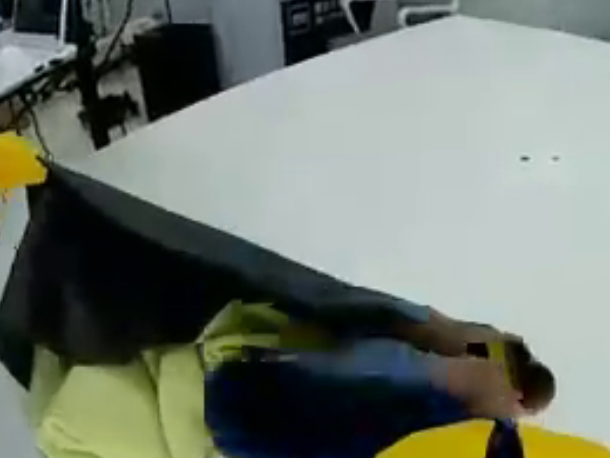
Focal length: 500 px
am i right that point (341, 163) is further from camera than point (453, 301)
Yes

Give me the depth of point (564, 207). I need it in m. Just the number.
0.376

What's the distance to point (430, 19) from the camera position? I need it in m. Just the number.
1.842

What's the distance from my viewpoint to point (486, 76)? I need it in m. Just the number.
0.675

How much is the distance from point (453, 301) to point (486, 76)? I need it in m. Just the number.
0.485

Checking: how far is point (503, 304) from my camera right now? I need it in m. Just the number.
0.303

How far does point (226, 224) lie from the point of view of this shot? I need it in m. Just the number.
0.439

Estimate the real-world distance between point (341, 163) and point (430, 19). I need it in m. Just the number.
1.614

